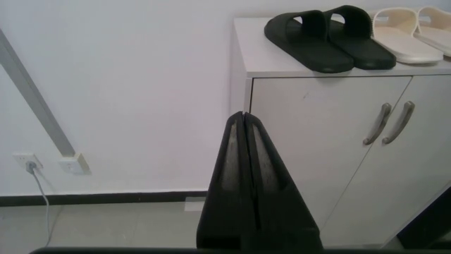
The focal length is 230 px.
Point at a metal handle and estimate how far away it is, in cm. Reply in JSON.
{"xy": [409, 106], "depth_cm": 35.6}
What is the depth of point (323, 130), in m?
0.384
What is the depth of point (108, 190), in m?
0.869
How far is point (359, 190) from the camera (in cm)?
51.4
